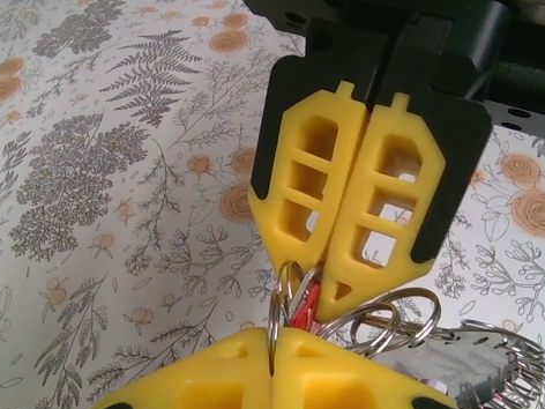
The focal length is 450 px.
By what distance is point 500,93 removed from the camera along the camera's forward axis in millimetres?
132

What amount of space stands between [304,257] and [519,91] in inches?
3.06

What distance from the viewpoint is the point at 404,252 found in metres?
0.111

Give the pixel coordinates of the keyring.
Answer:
[472,361]

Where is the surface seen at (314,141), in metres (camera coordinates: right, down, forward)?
(0.012, -0.018, 0.125)

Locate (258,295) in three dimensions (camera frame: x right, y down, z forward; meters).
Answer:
(-0.009, 0.057, 0.285)

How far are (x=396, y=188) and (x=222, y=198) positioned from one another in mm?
237

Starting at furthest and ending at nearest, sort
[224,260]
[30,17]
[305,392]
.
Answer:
[30,17] > [224,260] > [305,392]

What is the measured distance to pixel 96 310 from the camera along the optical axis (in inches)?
11.31

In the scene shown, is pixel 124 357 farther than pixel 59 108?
No

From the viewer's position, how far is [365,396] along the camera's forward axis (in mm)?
71

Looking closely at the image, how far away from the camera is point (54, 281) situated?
0.993 feet

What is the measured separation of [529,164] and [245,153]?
0.213 metres

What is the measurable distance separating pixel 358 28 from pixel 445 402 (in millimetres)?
85

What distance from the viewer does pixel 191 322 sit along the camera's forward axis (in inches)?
10.89

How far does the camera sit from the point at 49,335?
0.914 ft

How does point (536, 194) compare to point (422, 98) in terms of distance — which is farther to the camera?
point (536, 194)

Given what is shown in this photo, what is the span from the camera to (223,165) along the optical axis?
355 mm
